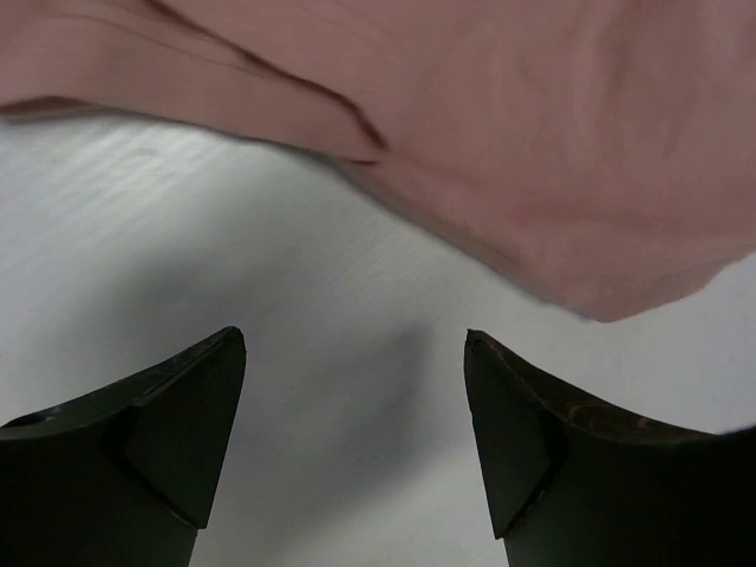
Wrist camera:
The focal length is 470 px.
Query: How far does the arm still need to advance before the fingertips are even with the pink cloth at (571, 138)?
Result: 8.9 centimetres
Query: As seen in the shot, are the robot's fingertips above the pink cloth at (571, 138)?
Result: No
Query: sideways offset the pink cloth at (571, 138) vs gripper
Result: Right by 8.9 centimetres
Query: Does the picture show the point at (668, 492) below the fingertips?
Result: Yes
